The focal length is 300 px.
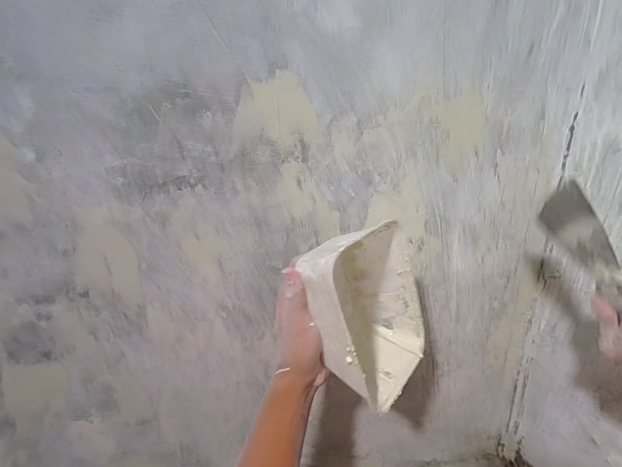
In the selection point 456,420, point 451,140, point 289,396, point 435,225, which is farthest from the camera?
point 456,420

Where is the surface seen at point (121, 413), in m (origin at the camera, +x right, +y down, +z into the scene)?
(-0.304, 0.289, 0.473)

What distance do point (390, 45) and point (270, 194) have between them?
0.727ft

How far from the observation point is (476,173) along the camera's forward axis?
39.9cm

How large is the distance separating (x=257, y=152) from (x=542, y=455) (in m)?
0.68

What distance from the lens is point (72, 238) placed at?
0.38 m

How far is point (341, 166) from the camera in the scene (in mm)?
378

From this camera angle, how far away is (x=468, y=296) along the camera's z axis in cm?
46.4

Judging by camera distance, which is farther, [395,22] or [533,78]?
[533,78]

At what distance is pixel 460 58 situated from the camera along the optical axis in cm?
34.8

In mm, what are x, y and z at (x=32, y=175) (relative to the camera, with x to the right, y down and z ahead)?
(-334, -69, 353)

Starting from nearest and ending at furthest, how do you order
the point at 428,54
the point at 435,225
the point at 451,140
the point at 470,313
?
1. the point at 428,54
2. the point at 451,140
3. the point at 435,225
4. the point at 470,313

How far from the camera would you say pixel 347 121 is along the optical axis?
36.0cm

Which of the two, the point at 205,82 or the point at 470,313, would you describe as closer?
the point at 205,82

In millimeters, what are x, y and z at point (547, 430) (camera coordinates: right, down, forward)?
(389, 322, 485)

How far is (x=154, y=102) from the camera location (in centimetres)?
33.4

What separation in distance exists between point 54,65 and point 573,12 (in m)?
0.59

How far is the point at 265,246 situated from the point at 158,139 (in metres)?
0.18

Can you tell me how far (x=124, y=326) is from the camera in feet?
1.39

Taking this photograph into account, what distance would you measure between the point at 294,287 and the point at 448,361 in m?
0.37

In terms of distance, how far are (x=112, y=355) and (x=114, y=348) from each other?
1.4cm

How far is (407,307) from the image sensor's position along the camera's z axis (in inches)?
13.40

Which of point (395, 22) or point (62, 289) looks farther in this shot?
point (62, 289)
